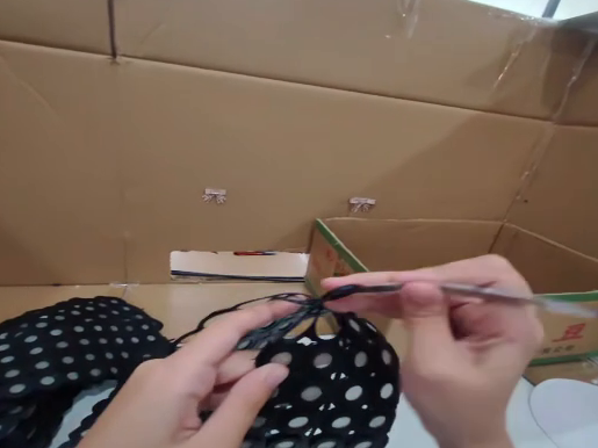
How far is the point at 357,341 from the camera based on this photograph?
7.82 inches

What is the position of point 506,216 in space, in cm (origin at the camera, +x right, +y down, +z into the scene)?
(40.9, -1.9, 72.6)

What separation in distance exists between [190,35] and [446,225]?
56.7cm

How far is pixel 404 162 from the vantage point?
639mm

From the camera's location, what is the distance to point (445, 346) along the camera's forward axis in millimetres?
156

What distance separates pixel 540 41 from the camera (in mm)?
559

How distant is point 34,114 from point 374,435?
55.3cm

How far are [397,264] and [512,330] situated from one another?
0.58 metres

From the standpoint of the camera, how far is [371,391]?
19.9cm

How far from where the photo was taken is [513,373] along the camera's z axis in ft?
0.50

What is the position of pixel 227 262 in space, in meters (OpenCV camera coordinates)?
(-0.145, 0.104, 0.756)

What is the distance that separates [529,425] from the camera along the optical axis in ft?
1.39

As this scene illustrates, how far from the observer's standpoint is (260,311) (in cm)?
18.0

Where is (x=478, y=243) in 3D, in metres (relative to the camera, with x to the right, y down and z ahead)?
(0.358, 0.051, 0.735)

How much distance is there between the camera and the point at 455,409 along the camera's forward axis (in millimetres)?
151

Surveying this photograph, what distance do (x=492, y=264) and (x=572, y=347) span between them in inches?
20.74

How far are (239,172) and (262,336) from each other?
17.19 inches
